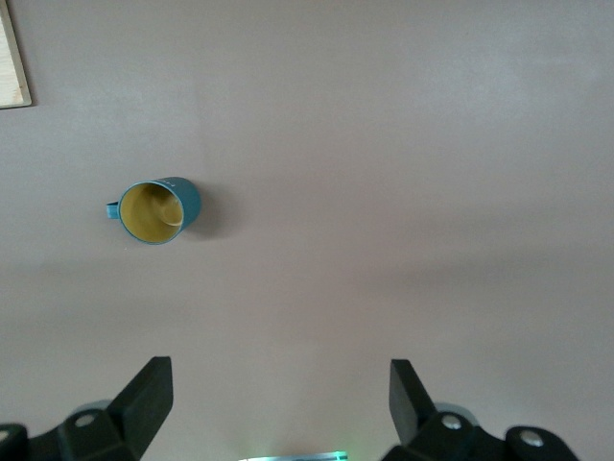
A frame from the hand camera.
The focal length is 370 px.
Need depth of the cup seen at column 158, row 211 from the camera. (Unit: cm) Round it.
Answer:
56cm.
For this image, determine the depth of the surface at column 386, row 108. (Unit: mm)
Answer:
533mm.
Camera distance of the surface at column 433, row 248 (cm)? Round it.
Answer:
58cm.
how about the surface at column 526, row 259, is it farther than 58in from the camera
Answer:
Nope.
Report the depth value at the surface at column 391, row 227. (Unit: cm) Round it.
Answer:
57cm.
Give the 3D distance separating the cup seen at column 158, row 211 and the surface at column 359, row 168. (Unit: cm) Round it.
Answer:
31cm.
